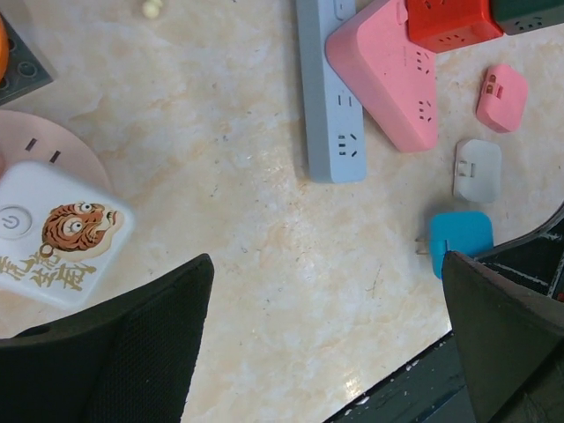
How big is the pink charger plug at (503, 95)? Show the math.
True size ≈ 7.0 cm
Endpoints: (495, 131), (510, 67)
Apparent size = √((510 − 495)² + (131 − 67)²) = 66 px
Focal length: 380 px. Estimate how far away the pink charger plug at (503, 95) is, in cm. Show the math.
Depth = focal length × true size ÷ apparent size = 380 × 7.0 ÷ 66 = 40.3 cm
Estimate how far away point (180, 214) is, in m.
0.278
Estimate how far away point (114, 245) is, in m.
0.183
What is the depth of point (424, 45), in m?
0.322
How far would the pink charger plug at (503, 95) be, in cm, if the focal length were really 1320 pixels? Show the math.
Depth = focal length × true size ÷ apparent size = 1320 × 7.0 ÷ 66 = 140.0 cm
